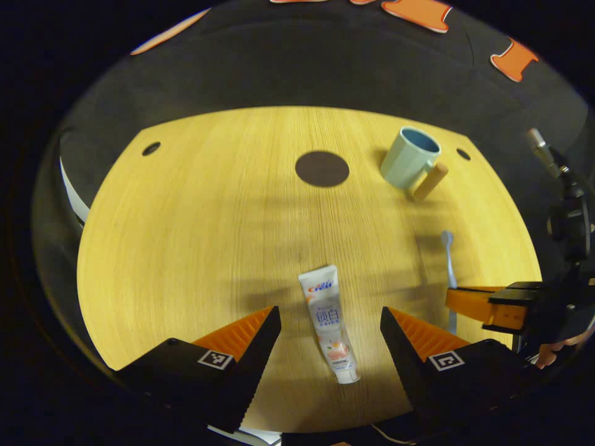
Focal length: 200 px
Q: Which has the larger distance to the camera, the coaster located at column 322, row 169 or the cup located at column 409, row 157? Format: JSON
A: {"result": "coaster"}
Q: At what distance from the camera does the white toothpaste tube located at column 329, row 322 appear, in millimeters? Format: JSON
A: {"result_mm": 198}
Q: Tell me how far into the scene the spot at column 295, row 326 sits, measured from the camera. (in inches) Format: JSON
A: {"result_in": 8.5}
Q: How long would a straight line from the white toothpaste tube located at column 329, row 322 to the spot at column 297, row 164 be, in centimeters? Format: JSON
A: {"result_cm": 29.5}
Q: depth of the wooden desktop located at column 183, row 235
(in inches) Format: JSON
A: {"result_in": 10.8}
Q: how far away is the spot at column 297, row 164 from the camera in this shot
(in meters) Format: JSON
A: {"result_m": 0.349}
